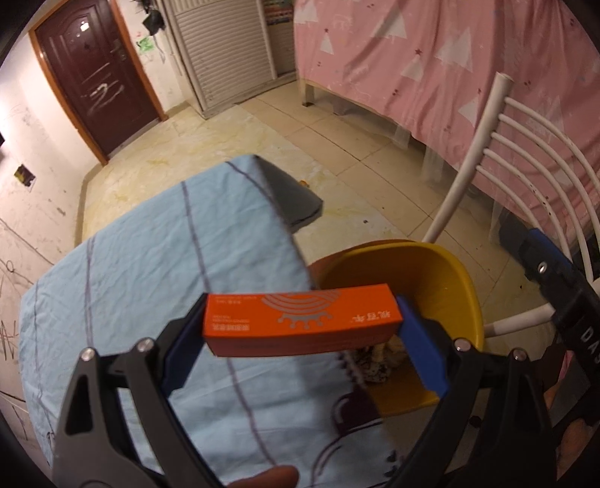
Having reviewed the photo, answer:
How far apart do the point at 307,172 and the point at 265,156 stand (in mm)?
317

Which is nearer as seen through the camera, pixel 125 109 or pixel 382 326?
pixel 382 326

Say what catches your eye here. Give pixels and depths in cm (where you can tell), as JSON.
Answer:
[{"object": "long orange box", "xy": [300, 319], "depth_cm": 9.5}, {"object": "pink curtain", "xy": [451, 74], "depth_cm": 64.2}, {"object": "tiled floor", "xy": [357, 150], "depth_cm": 129.5}, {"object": "dark door", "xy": [93, 85]}, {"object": "light blue cloth", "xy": [149, 263], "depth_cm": 18.8}, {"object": "yellow bin", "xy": [444, 263], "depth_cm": 27.6}]

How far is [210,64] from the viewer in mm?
1347

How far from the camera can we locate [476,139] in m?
0.277

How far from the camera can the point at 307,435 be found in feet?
0.366

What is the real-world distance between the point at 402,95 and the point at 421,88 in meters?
0.123

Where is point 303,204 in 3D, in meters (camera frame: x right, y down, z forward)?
(0.005, -0.065, 0.381)

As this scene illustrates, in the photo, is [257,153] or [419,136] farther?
[257,153]

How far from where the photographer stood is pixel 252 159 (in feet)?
0.774

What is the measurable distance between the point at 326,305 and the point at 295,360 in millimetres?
63

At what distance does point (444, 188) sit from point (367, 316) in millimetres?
1288

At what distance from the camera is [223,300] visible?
0.328 feet

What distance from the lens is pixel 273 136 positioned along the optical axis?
1448mm

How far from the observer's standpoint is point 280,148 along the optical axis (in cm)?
137.9

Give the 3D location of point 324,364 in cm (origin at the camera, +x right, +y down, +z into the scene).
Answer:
(1.5, 7.8, 13.6)

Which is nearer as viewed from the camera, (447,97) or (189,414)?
(189,414)

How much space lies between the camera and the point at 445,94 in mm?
724
